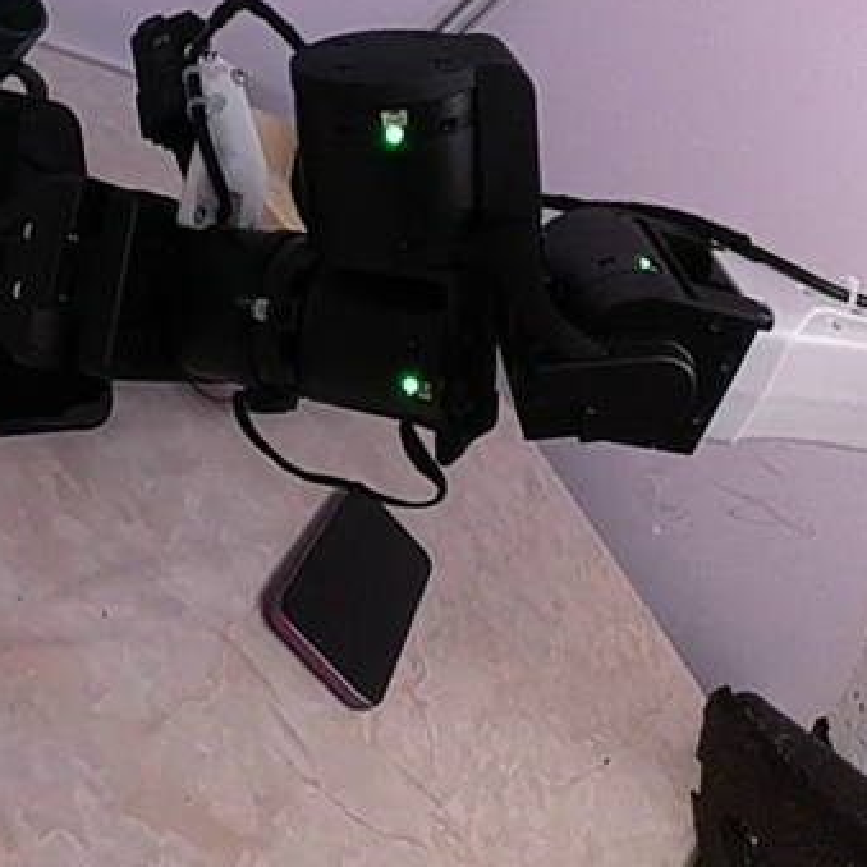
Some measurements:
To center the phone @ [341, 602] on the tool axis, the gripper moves 17 mm right and 225 mm down.
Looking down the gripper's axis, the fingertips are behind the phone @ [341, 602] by 259 mm.
